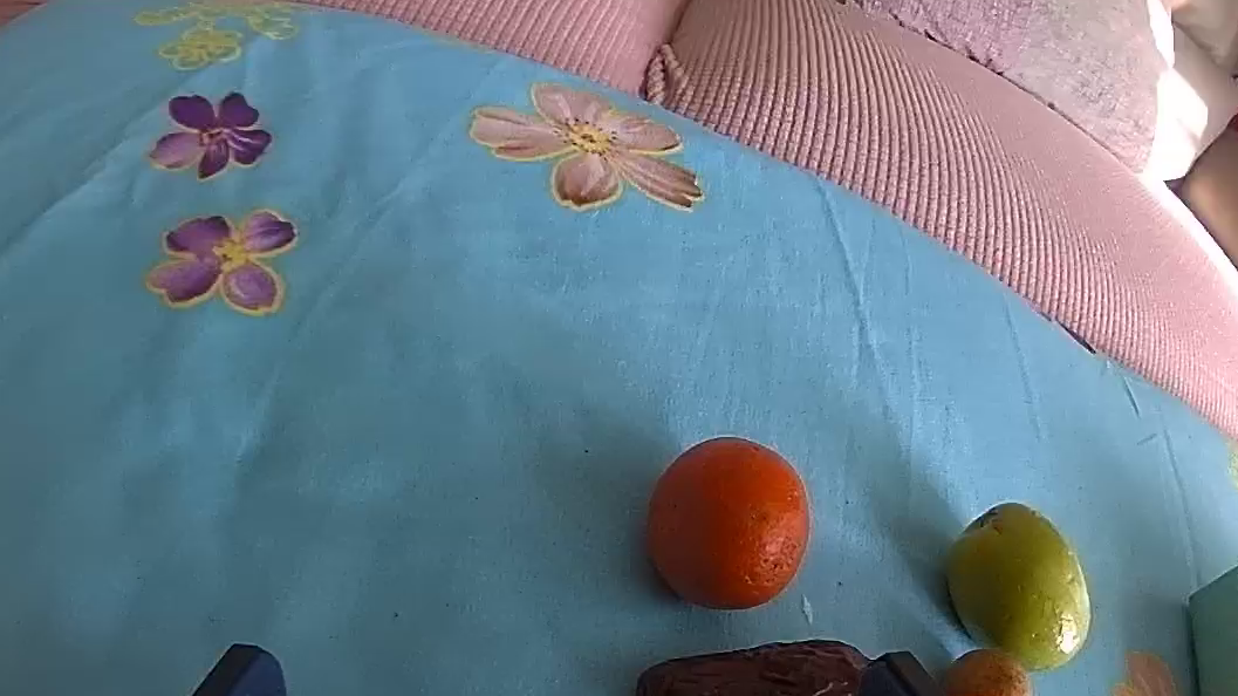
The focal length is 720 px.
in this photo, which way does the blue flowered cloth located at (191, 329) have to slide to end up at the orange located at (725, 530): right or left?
Right.
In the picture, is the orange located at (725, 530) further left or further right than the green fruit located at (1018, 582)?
Left.
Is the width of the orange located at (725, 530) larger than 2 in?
No.
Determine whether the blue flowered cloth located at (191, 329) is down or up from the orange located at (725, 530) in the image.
Up.
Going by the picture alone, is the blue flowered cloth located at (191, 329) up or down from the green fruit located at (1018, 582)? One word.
Up.
